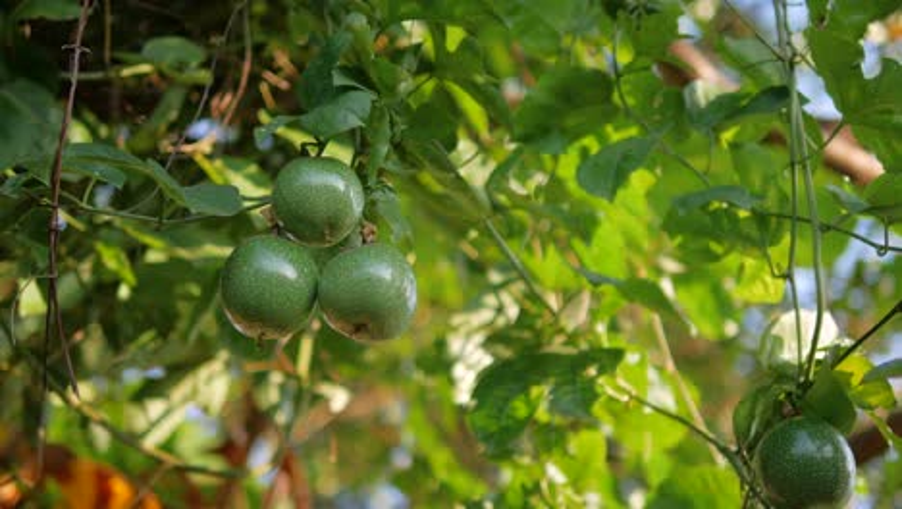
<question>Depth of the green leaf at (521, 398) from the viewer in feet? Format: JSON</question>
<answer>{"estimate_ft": 4.0}</answer>
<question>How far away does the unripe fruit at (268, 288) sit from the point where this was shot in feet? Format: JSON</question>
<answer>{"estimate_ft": 3.1}</answer>
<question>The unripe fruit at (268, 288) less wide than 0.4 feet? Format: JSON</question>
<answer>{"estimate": true}</answer>
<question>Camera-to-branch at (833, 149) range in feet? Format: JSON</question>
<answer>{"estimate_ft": 5.0}</answer>
